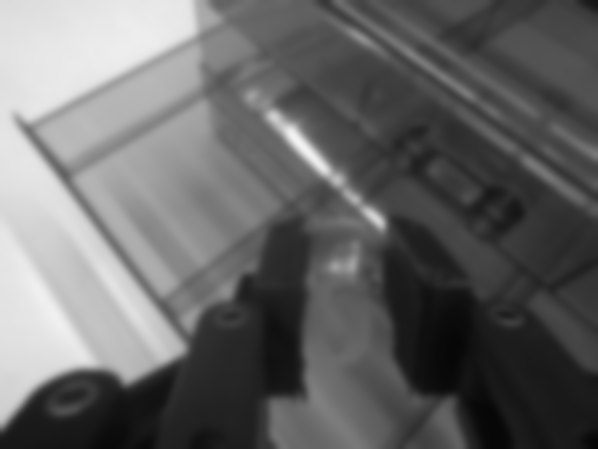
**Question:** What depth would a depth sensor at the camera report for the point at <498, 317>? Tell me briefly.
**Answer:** The z-distance from the camera to the point at <498, 317> is 66 millimeters.

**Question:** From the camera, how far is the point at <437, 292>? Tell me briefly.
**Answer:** The point at <437, 292> appears at a camera distance of 69 millimeters.

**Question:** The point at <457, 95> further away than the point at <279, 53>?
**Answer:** no

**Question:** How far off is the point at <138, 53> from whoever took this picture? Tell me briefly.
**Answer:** Measured from the camera, the point at <138, 53> is 240 millimeters away.

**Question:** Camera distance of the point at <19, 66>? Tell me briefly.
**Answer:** The depth of the point at <19, 66> is 227 millimeters.

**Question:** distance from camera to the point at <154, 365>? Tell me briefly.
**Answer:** From where the picture was taken, the point at <154, 365> is about 154 millimeters away.

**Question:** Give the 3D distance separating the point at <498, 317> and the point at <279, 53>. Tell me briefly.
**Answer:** The estimated distance from the point at <279, 53> to the point at <498, 317> is 109 millimeters.

